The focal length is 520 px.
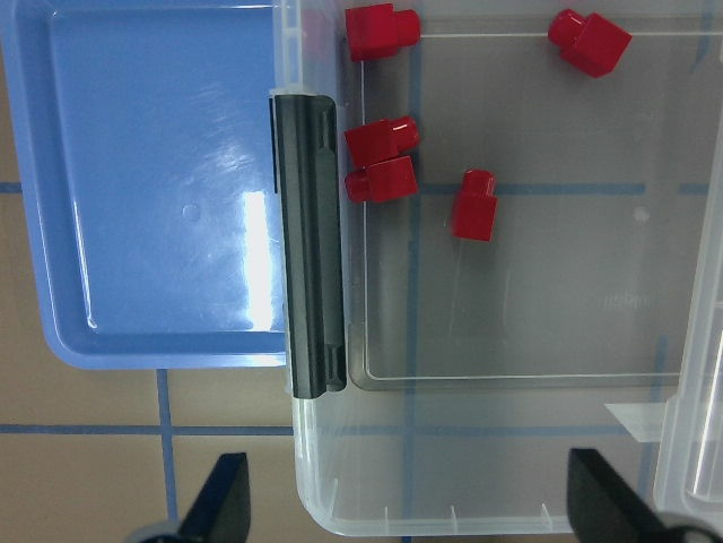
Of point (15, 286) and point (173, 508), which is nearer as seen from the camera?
point (15, 286)

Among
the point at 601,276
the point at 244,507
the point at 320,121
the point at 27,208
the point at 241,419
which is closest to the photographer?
the point at 244,507

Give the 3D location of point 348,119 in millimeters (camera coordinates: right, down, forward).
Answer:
(-14, -132, 448)

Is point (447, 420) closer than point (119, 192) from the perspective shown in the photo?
No

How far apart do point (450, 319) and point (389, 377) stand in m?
0.080

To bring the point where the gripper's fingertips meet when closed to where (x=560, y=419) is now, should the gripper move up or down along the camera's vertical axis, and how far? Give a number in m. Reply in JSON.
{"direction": "down", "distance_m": 0.084}

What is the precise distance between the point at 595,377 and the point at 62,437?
20.70 inches

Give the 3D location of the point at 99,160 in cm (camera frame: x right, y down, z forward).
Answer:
(-23.1, -9.9, 45.8)

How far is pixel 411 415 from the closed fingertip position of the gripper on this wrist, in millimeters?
358

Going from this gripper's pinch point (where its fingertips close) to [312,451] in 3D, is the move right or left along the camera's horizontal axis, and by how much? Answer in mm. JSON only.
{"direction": "left", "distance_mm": 45}

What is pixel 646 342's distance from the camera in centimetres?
49.4

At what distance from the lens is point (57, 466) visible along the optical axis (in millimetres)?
527

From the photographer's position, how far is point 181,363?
472 mm

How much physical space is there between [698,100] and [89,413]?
2.061 feet

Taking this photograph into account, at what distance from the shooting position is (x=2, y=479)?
0.530 meters

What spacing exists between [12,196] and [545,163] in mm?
472

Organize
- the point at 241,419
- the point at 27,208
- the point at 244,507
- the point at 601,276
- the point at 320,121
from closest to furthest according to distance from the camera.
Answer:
the point at 244,507, the point at 320,121, the point at 27,208, the point at 601,276, the point at 241,419

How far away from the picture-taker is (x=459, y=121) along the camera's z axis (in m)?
0.451

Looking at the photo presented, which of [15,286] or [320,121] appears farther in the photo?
[15,286]

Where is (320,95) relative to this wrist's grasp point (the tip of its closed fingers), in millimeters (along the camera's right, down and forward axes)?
(-37, -155, 127)

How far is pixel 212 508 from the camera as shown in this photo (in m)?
0.116

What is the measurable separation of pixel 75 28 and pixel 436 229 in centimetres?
34.9

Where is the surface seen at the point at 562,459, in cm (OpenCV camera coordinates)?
(17.5, 16.5, 46.4)

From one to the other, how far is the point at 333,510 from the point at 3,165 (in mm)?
405

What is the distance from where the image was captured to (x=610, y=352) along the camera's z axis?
19.54 inches

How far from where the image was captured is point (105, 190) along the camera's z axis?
464 millimetres

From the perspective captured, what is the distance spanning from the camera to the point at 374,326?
0.490m
